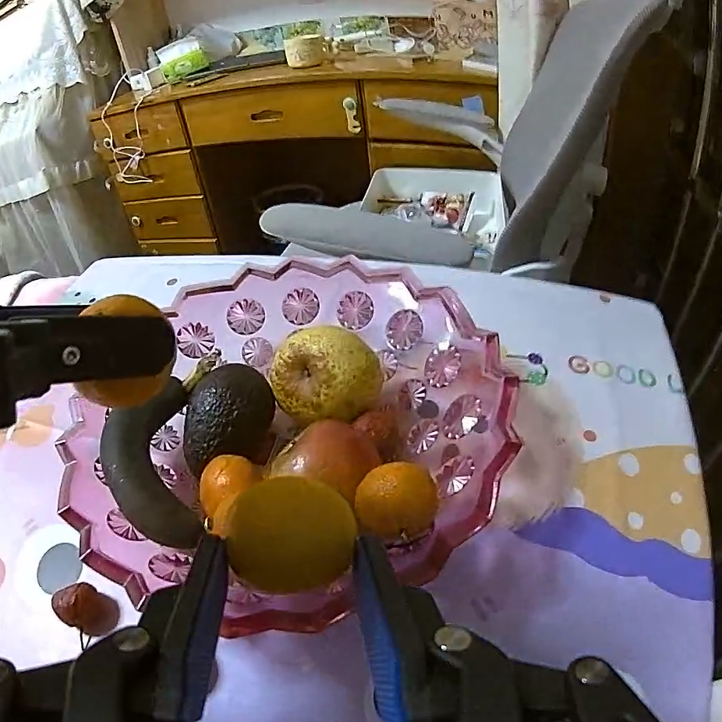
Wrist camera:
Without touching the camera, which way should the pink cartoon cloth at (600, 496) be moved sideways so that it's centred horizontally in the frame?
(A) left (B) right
(A)

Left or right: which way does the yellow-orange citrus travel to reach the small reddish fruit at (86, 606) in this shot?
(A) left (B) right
(A)

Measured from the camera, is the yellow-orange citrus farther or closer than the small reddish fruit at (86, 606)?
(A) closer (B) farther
(A)

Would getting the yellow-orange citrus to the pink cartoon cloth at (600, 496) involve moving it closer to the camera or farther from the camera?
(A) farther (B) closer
(A)

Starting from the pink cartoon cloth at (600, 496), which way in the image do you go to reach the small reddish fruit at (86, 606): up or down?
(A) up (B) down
(B)

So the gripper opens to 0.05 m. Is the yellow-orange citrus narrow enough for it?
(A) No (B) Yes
(B)

